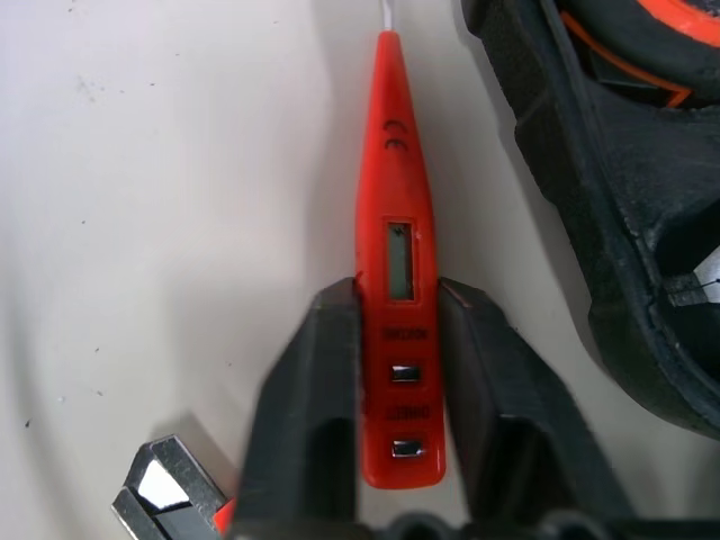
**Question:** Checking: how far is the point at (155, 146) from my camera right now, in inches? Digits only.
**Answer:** 4.0

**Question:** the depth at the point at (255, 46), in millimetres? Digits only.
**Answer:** 106

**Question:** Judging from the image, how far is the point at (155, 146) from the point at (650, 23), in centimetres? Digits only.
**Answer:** 10.4

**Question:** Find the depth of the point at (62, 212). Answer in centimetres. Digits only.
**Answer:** 9.9

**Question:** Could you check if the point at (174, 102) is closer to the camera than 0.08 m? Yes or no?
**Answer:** no

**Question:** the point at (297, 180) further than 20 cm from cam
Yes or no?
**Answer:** no

